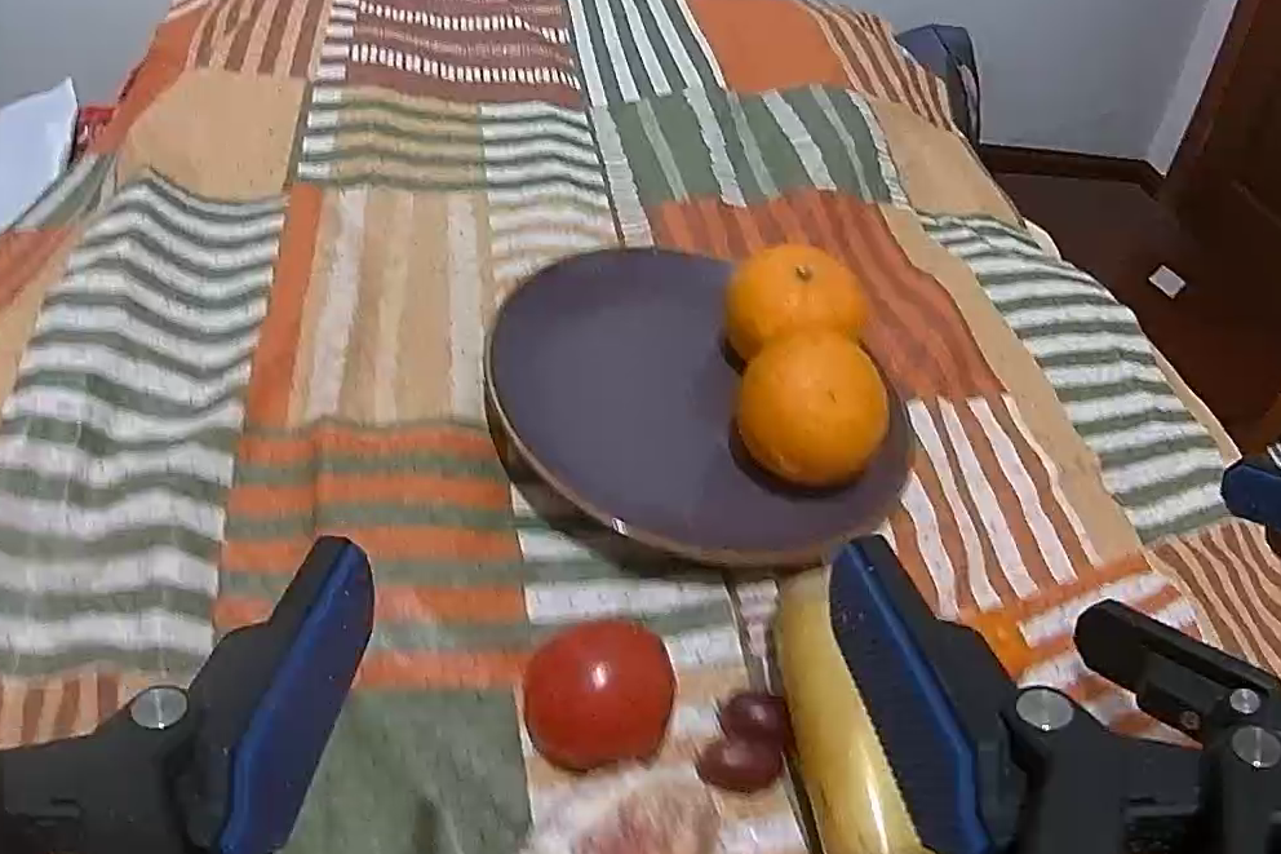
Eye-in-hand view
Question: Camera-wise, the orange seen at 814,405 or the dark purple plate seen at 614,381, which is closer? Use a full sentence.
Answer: Between the orange seen at 814,405 and the dark purple plate seen at 614,381, the one closer to the camera is the orange.

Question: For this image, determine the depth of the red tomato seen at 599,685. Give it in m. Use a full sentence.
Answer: The red tomato seen at 599,685 has a depth from the camera of 0.217 m.

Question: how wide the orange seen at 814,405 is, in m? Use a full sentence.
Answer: The breadth of the orange seen at 814,405 is about 0.061 m.

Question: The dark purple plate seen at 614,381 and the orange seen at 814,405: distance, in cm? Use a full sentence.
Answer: The estimated distance from the orange seen at 814,405 to the dark purple plate seen at 614,381 is 9.2 cm.

